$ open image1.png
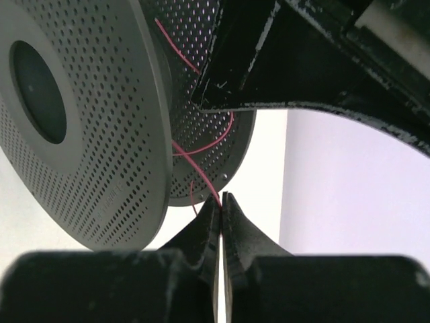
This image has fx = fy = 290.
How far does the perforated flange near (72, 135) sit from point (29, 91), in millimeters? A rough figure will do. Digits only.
51

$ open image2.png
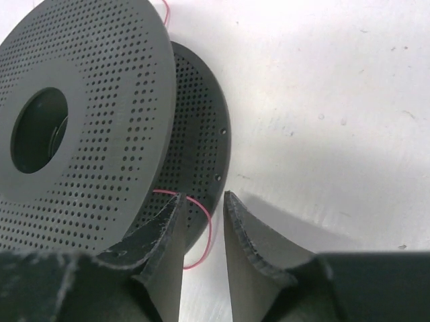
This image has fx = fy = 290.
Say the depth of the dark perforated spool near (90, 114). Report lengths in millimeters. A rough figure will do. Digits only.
149

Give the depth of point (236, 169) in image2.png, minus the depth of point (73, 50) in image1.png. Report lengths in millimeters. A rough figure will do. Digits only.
62

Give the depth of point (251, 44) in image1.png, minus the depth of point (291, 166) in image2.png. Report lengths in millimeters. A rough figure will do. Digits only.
-44

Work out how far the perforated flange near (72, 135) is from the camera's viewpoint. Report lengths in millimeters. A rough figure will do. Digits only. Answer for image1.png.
145

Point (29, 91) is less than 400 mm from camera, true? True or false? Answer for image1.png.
True.

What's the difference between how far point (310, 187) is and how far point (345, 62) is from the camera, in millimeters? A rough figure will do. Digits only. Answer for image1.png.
561

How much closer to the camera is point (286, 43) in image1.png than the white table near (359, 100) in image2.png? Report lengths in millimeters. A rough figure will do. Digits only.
50

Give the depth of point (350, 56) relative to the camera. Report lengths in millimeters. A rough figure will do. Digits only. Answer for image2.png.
167

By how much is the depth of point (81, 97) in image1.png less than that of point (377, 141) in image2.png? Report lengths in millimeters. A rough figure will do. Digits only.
24

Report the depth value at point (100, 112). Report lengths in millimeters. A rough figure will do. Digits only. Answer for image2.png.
147

